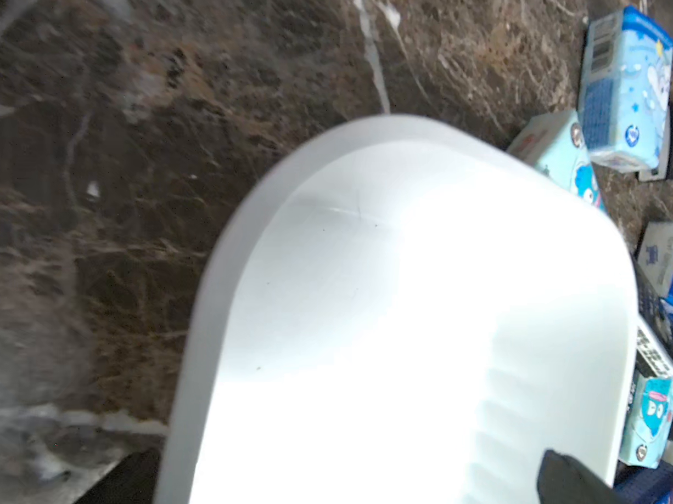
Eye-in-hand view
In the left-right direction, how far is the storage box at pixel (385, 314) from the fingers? Best guess: 1.0 cm right.
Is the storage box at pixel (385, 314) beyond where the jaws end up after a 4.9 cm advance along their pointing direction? yes
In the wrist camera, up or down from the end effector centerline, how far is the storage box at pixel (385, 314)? It's 0.4 cm up.
